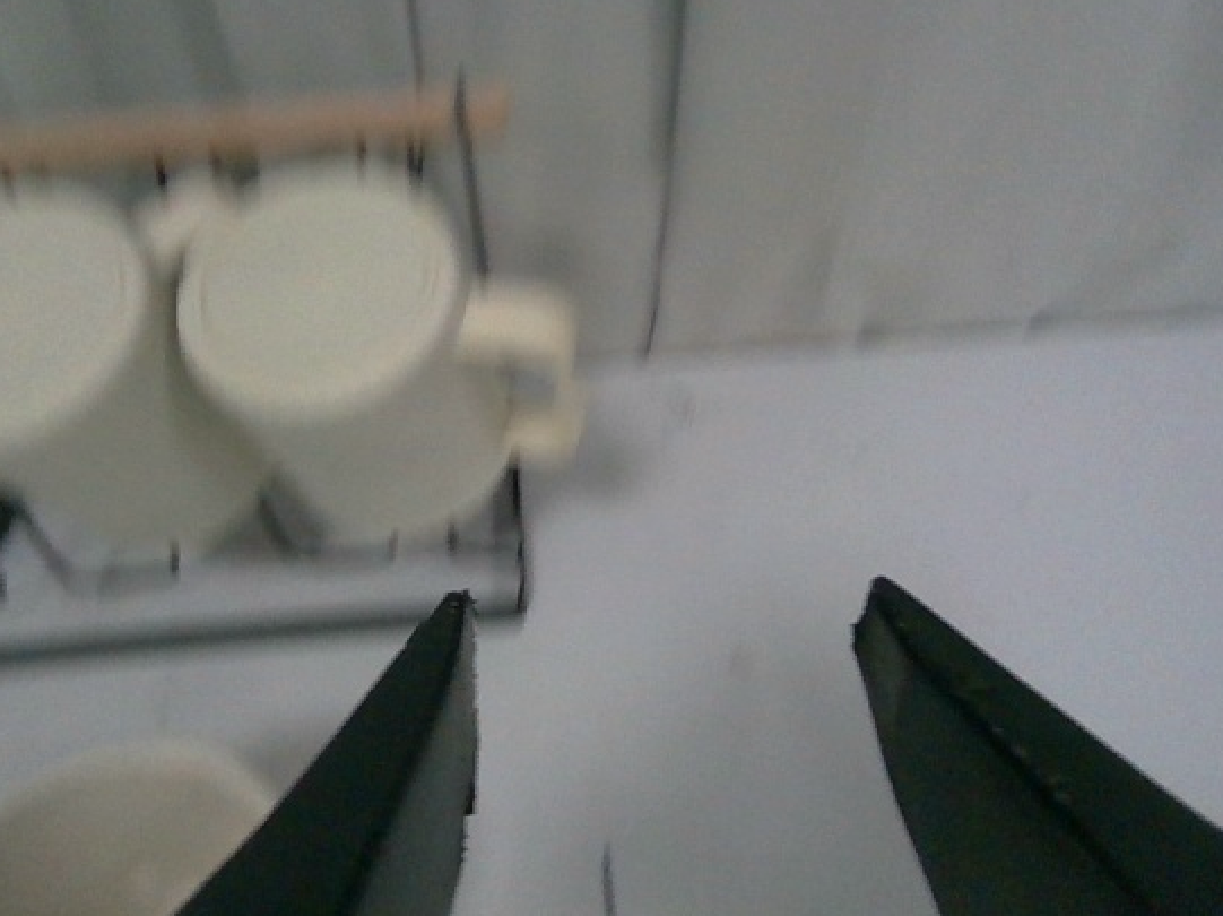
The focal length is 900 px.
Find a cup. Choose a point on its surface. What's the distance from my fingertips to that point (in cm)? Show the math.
Where the fingertips would meet: pixel (624, 604), depth ≈ 10.0 cm
Cup: pixel (337, 329), depth ≈ 23.5 cm
Ahead = object depth − fingertip depth = 23.5 − 10.0 = 13.5 cm
Right of the fingertips ≈ -6.4 cm
Down from the fingertips ≈ -4.2 cm
Straight-line distance = √(ahead² + right² + down²) = √(13.5² + (-6.4)² + (-4.2)²) = 15.5 cm
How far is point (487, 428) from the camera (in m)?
0.270
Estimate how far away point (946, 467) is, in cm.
40.8
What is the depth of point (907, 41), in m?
0.319
